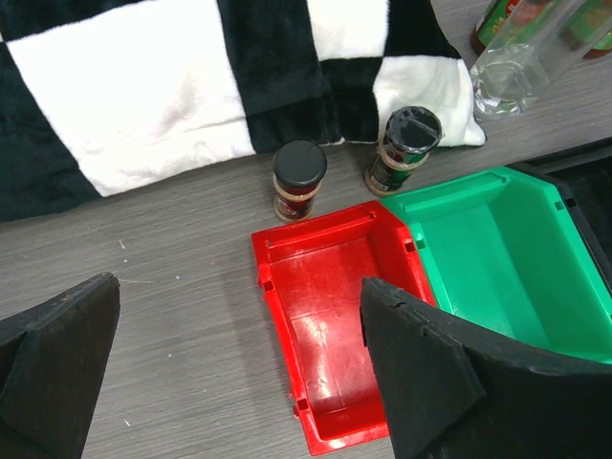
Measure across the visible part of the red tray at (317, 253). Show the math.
Actual span: about 17.8 cm
Edges: (325, 215), (385, 435)
Span in pixels = sqrt((385 - 325)^2 + (435 - 215)^2) = 228 px
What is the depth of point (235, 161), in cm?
42.9
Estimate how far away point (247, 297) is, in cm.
39.3
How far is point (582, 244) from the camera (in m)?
0.308
